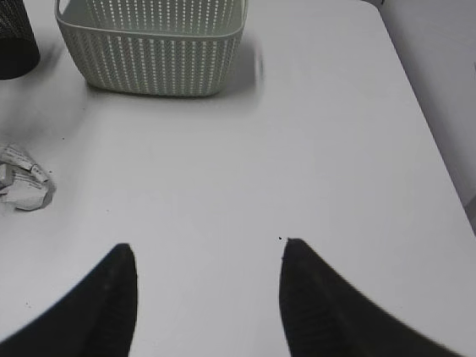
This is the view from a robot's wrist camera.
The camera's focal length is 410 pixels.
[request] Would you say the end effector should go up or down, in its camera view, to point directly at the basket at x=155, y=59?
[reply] up
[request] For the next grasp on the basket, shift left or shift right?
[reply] left
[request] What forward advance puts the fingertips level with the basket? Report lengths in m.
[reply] 0.36 m
